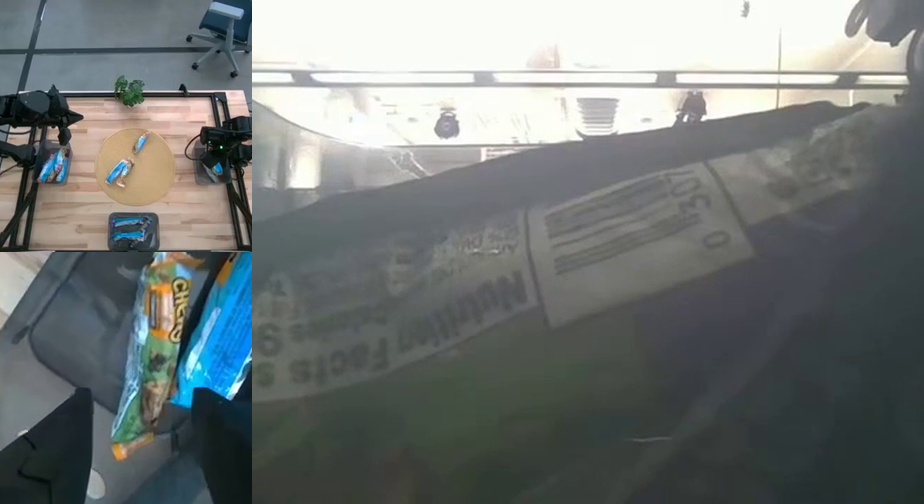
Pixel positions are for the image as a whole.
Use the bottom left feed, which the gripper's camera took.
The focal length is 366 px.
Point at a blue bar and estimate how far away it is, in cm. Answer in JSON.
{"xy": [241, 304], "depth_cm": 17.7}
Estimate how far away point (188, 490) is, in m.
0.221
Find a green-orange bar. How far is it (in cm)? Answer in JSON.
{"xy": [151, 358], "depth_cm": 19.5}
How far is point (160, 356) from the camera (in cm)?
19.2
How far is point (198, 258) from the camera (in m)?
0.201
